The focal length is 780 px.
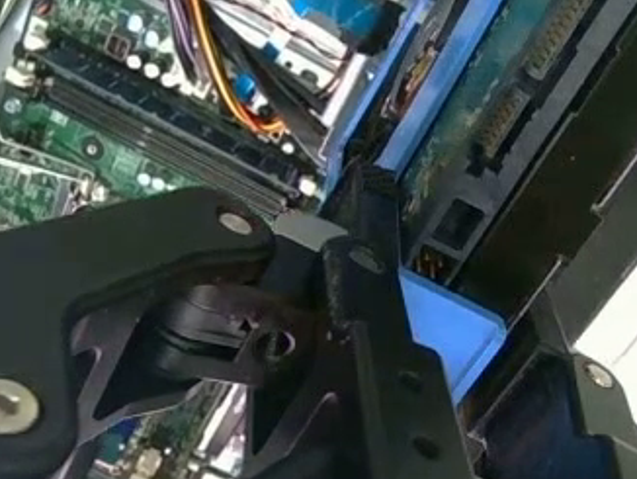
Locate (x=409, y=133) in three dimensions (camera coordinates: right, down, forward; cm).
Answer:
(1.8, -2.0, 15.0)

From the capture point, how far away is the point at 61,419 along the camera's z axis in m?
0.069

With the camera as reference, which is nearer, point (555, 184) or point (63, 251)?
point (63, 251)

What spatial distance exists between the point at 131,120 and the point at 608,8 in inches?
12.28

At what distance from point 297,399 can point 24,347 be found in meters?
0.039

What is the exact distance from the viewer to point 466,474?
77 mm

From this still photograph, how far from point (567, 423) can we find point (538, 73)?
52mm

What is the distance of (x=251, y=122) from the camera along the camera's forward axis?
35.7 centimetres

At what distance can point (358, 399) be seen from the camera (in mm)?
82

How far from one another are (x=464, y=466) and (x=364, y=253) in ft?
0.152

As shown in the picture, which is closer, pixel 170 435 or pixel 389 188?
pixel 389 188

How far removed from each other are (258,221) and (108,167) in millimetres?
317

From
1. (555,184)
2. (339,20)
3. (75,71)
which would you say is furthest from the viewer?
(75,71)

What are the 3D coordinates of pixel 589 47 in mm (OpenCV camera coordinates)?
(40, -28, 114)

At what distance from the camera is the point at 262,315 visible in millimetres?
111

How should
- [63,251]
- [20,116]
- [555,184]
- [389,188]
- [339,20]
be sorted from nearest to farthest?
[63,251] < [555,184] < [389,188] < [339,20] < [20,116]

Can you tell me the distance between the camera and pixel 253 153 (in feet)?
1.254

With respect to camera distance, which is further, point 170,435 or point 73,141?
point 170,435

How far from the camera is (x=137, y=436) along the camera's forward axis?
472mm

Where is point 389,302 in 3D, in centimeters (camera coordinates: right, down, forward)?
(1.0, 0.9, 10.6)

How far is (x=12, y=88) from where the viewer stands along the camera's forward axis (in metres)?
0.402

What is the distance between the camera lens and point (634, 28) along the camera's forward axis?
0.366ft

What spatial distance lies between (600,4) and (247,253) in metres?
0.062
